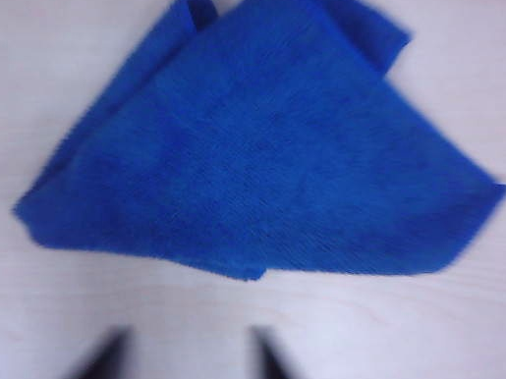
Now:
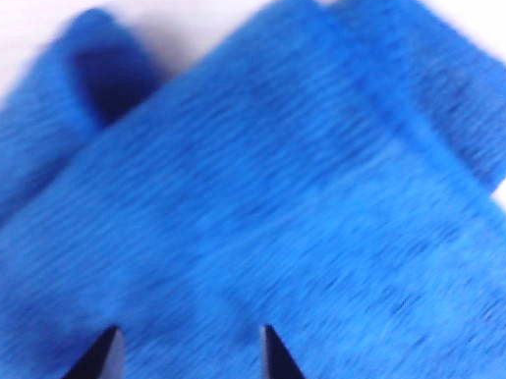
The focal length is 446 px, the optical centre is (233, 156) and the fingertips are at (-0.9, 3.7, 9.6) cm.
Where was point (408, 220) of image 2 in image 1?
[337, 83]
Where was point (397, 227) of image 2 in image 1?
[333, 87]
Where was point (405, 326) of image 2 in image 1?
[345, 148]
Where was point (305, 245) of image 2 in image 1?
[289, 94]
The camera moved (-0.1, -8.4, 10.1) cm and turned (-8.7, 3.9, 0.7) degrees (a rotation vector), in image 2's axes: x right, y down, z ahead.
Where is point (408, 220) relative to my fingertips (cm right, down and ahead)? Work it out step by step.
Match in image 1: (337, 83)
Lens distortion: small
Corrected for the turn = (337, 83) rotated by (8.7, -3.9, -0.7) degrees = (307, 11)
Shift in y = 11 − 220 = -209 px
Pixels from centre = 11 − 156 = -145 px
Depth = (focal length × move down − pixels from centre × move ahead) ÷ shift = (446 × (-8.4) − (-145) × 10.1) ÷ (-209) = (-3746.4 − (-1464.5)) ÷ (-209) = -2281.9 ÷ (-209) = 10.9 cm
Right of the camera = (x − centre x) × depth ÷ focal length = (408 − 233) × 10.9 ÷ 446 = 4.3 cm
Down from the camera = (y − centre y) × depth ÷ focal length = (220 − 156) × 10.9 ÷ 446 = 1.6 cm
From the fingertips = (right, down, depth) − fingertips = (4.3, 1.6, 10.9) − (-0.9, 3.7, 9.6) = (5.2, -2.1, 1.3) cm
Would the fingertips close on that exact spot? no
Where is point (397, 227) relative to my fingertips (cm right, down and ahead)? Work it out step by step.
Match in image 1: (333, 87)
Lens distortion: small
Corrected for the turn = (333, 87) rotated by (8.7, -3.9, -0.7) degrees = (303, 16)
Shift in y = 16 − 227 = -211 px
Pixels from centre = 16 − 156 = -140 px
Depth = (focal length × move down − pixels from centre × move ahead) ÷ shift = (446 × (-8.4) − (-140) × 10.1) ÷ (-211) = (-3746.4 − (-1414)) ÷ (-211) = -2332.4 ÷ (-211) = 11.1 cm
Right of the camera = (x − centre x) × depth ÷ focal length = (397 − 233) × 11.1 ÷ 446 = 4.1 cm
Down from the camera = (y − centre y) × depth ÷ focal length = (227 − 156) × 11.1 ÷ 446 = 1.8 cm
From the fingertips = (right, down, depth) − fingertips = (4.1, 1.8, 11.1) − (-0.9, 3.7, 9.6) = (5.0, -1.9, 1.5) cm
Would the fingertips close on that exact spot? no
